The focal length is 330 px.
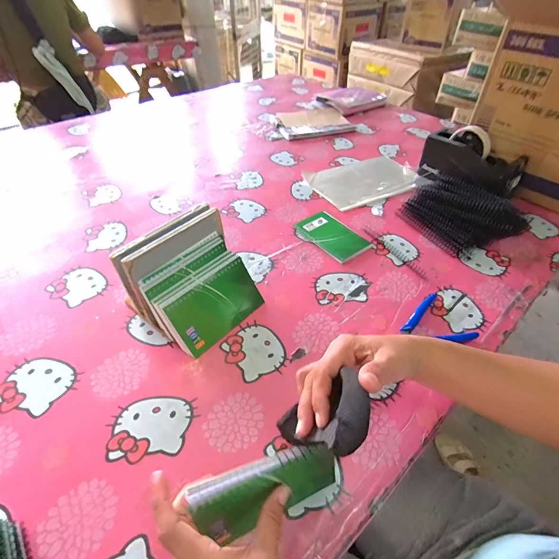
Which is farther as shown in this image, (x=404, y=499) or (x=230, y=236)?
(x=230, y=236)

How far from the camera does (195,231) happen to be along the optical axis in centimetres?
46.0

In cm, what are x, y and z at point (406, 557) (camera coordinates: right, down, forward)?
(15.8, 34.5, 40.2)

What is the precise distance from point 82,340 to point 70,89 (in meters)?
1.381

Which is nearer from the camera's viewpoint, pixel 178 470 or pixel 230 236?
pixel 178 470

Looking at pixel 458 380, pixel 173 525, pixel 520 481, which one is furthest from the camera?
pixel 520 481

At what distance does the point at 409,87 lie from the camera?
205.3cm

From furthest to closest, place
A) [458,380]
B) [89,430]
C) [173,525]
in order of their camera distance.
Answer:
[89,430], [458,380], [173,525]

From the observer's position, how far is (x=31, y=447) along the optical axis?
363 millimetres

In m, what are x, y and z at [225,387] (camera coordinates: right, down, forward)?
(-0.065, 0.132, 0.406)

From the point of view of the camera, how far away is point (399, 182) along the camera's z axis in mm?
770

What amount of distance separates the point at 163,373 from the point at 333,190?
0.511 metres

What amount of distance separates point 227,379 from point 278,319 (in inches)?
4.50

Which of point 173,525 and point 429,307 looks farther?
point 429,307

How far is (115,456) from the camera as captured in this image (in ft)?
1.163

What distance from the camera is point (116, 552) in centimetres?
29.7

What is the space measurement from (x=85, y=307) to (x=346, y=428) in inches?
17.12

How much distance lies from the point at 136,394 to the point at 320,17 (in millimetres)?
2702

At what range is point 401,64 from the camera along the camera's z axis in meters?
2.010

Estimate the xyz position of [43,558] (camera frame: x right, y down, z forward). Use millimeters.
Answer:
(-205, 244, 296)

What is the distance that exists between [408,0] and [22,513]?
8.731 feet

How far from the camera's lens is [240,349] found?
0.446 m

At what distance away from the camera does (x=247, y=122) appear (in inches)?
40.60
